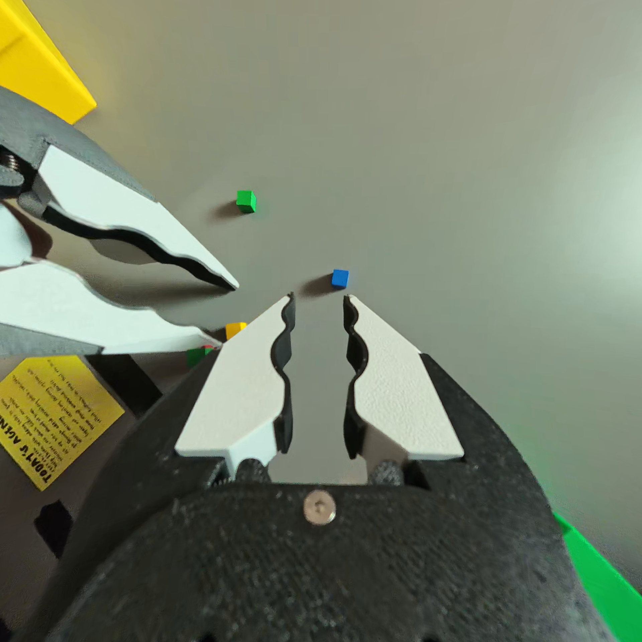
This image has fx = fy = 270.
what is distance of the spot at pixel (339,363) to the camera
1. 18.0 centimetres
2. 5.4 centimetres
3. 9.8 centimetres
1.
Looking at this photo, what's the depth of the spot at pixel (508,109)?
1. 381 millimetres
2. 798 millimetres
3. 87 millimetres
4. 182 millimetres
4.
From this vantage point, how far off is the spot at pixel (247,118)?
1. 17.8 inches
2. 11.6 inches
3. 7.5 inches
3.
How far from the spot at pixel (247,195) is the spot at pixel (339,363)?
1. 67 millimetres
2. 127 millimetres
2.
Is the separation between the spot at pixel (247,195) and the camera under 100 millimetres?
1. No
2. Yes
1.
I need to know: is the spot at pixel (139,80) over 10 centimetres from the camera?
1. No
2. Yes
2.
